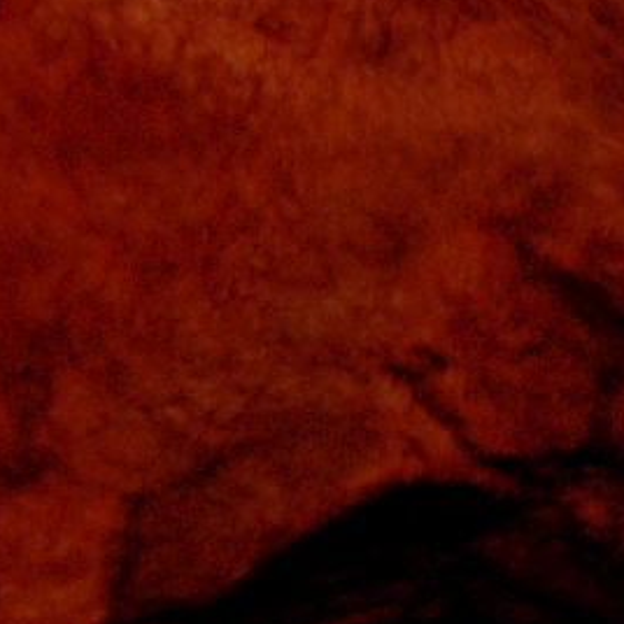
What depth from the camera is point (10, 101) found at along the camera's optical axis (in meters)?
1.62

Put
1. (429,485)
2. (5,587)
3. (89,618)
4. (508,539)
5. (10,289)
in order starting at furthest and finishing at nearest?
(508,539)
(429,485)
(89,618)
(5,587)
(10,289)

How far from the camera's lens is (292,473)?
238 cm

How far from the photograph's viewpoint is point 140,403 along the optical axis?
205 centimetres

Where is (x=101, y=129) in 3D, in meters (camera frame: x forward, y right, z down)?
(1.73, -0.42, -0.36)

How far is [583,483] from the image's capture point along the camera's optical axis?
2.90 meters

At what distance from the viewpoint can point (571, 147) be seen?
2367mm

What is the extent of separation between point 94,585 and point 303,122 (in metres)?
1.41

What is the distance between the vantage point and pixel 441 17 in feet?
7.08

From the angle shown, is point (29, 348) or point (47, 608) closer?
point (29, 348)

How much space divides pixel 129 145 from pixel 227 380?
67cm

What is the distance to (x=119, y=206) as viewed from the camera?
1.81 metres

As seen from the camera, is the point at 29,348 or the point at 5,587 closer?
the point at 29,348

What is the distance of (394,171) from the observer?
213 centimetres

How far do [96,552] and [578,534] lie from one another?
1.96 m

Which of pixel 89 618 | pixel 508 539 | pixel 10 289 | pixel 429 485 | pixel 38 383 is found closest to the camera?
pixel 10 289

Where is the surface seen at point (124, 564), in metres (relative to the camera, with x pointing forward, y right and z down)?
(2.21, -0.54, 0.75)

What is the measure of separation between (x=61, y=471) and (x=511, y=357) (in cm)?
148

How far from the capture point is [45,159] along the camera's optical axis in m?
1.69

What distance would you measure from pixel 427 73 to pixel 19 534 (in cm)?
163

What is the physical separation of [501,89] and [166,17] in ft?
3.25

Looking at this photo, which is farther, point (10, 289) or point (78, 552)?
point (78, 552)

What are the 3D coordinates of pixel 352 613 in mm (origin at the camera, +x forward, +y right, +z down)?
(2748, 158, 1171)
